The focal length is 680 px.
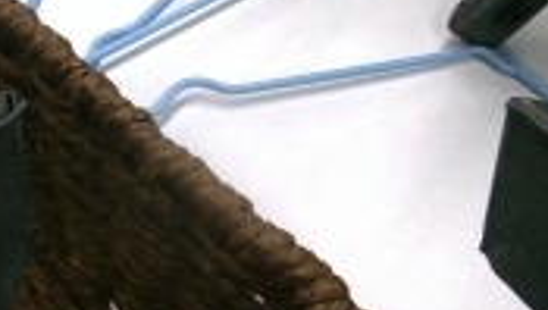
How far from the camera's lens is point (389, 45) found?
335 mm

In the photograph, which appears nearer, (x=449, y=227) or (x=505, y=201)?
(x=505, y=201)

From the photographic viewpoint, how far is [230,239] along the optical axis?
0.12 m

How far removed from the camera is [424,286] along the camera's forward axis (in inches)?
10.20

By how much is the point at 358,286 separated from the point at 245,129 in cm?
8.1

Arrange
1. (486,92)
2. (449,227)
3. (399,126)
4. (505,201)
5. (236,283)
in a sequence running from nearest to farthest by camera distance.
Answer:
(505,201) < (236,283) < (449,227) < (399,126) < (486,92)

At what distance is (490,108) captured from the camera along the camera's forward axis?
0.32 meters

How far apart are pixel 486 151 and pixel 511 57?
0.06 meters

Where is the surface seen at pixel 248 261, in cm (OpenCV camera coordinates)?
(-0.5, 1.9, 12.2)

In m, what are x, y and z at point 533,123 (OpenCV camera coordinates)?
(0.039, -0.004, 0.105)

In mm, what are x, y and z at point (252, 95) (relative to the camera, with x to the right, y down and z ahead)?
(-10, -26, 302)

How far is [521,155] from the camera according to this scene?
108 mm

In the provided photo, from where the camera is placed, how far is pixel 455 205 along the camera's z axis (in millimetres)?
285

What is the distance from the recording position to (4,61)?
0.511ft

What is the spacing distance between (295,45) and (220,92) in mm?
48

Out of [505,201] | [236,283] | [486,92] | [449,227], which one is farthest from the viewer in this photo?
[486,92]

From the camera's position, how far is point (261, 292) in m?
0.13

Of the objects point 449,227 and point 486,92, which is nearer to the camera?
point 449,227

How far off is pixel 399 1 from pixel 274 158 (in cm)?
12.5

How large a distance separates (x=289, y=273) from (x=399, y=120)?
0.20m

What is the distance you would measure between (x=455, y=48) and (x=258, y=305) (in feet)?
0.80

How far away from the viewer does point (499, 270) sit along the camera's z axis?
0.11 m

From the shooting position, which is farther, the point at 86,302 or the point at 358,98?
the point at 358,98
